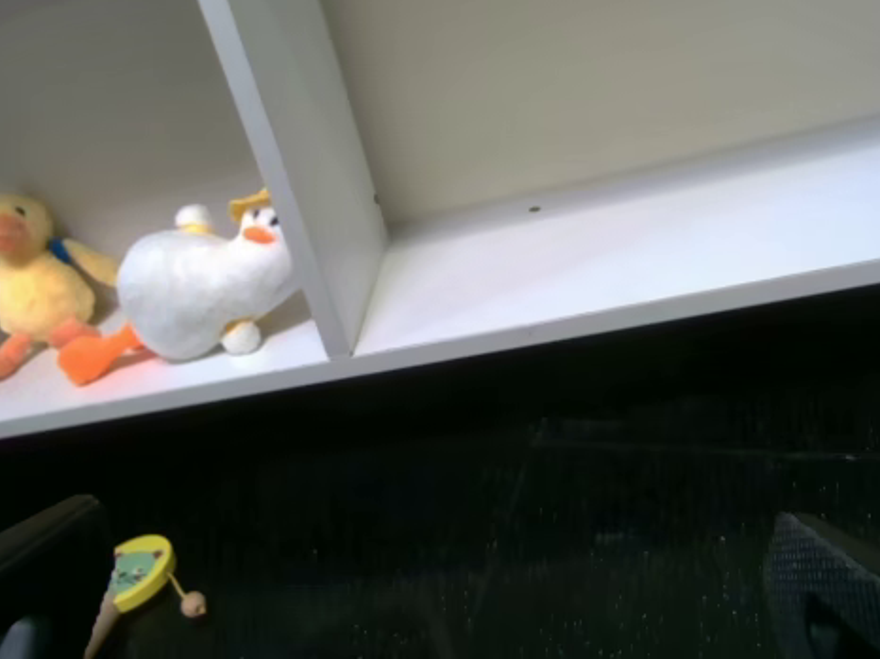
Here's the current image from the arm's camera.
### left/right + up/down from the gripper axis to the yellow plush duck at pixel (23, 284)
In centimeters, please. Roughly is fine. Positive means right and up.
[-27, -11]

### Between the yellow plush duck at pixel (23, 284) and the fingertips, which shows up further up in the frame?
The yellow plush duck at pixel (23, 284)

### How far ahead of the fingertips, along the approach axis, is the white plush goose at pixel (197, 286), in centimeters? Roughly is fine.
23

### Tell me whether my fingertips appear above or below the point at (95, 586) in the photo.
Above

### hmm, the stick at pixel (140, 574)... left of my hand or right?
left

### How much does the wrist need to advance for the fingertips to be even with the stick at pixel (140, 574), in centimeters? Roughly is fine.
15

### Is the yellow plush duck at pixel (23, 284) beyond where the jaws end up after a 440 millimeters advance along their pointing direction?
No

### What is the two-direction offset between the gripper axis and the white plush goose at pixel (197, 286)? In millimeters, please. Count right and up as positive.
[-119, -68]

